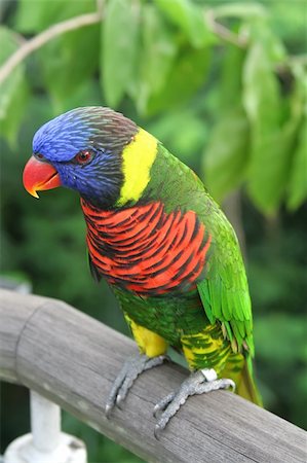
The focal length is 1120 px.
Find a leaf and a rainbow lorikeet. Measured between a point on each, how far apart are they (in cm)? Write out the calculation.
Leaf: pixel (264, 130), depth ≈ 90.4 cm
Rainbow lorikeet: pixel (153, 249), depth ≈ 68.8 cm
Difference across the image ≈ 12.9 cm
Depth difference = 90.4 - 68.8 = 21.6 cm
Total distance = sqrt(difference across the image^2 + depth difference^2) = sqrt(12.9^2 + 21.6^2) = 25.2 cm
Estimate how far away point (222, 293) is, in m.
0.719
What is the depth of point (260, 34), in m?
0.896
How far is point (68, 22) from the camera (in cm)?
87.4
